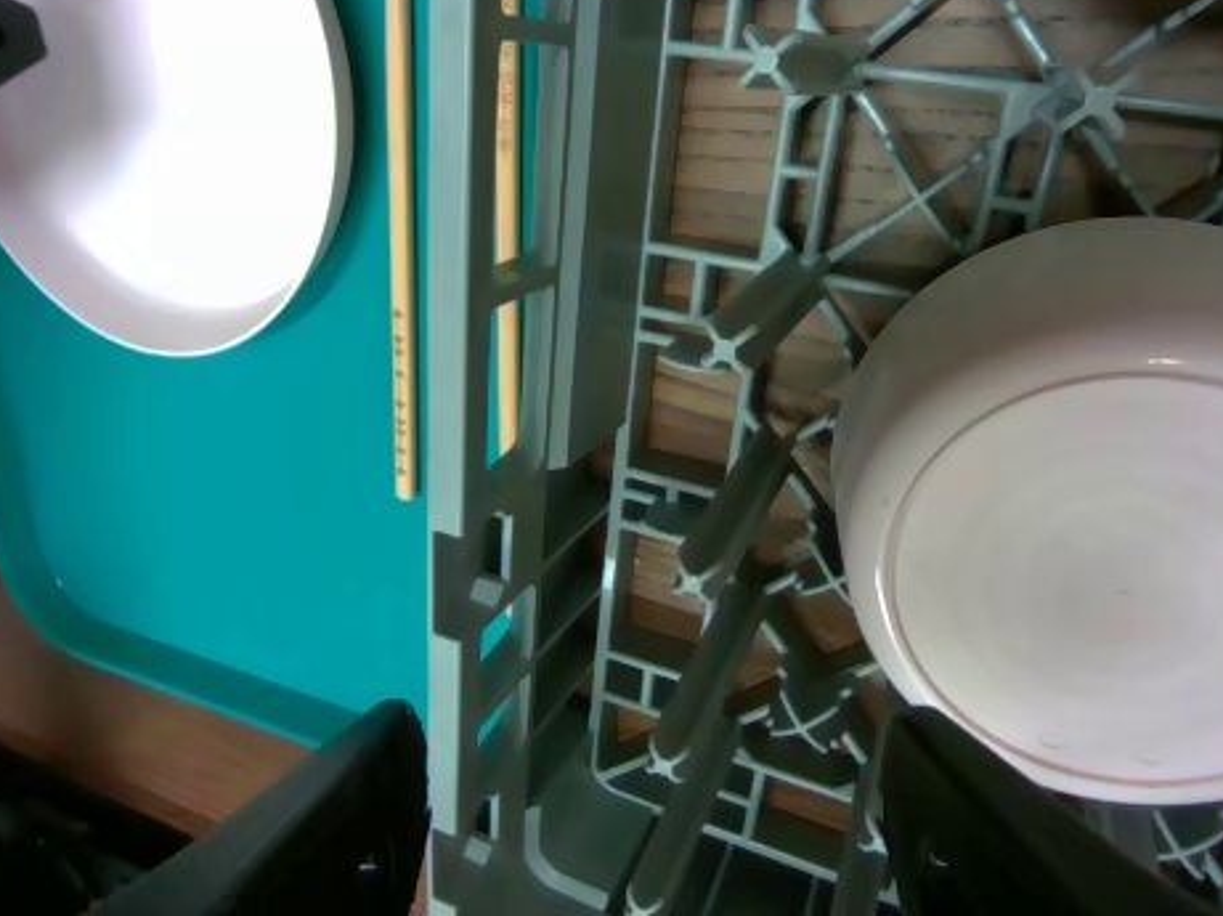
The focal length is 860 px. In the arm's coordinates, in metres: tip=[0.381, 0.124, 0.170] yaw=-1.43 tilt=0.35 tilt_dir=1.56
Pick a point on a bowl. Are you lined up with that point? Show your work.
Bowl: at (1152, 516)
Spot straight below the gripper: (830, 403)
Error right in the picture ≈ 0.060 m
Error up in the picture ≈ 0.003 m
Picture right, in the arm's axes = (cos(yaw), sin(yaw)) = (cos(-1.43), sin(-1.43)) = (0.140, -0.990)
Picture up, in the arm's axes = (-sin(yaw), cos(yaw)) = (0.990, 0.140)
Move = error right × picture right + error up × picture up = 0.060 × (0.140, -0.990) + 0.003 × (0.990, 0.140) = (0.011, -0.059) m
New position = tip + move = (0.381, 0.124) + (0.011, -0.059) = (0.392, 0.065) m
Distance to move = √(0.011² + (-0.059)²) = 0.060 m
Lined up (within 0.02 m)? 0.060 ≥ 0.02, so no
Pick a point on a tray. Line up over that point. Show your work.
Tray: at (210, 540)
Spot straight below the gripper: (830, 403)
Error right in the picture ≈ -0.272 m
Error up in the picture ≈ -0.116 m
Picture right, in the arm's axes = (cos(yaw), sin(yaw)) = (cos(-1.43), sin(-1.43)) = (0.140, -0.990)
Picture up, in the arm's axes = (-sin(yaw), cos(yaw)) = (0.990, 0.140)
Move = error right × picture right + error up × picture up = -0.272 × (0.140, -0.990) + (-0.116) × (0.990, 0.140) = (-0.153, 0.253) m
New position = tip + move = (0.381, 0.124) + (-0.153, 0.253) = (0.228, 0.377) m
Distance to move = √((-0.153)² + 0.253²) = 0.296 m
Lined up already (within 0.02 m)? 0.296 ≥ 0.02, so no
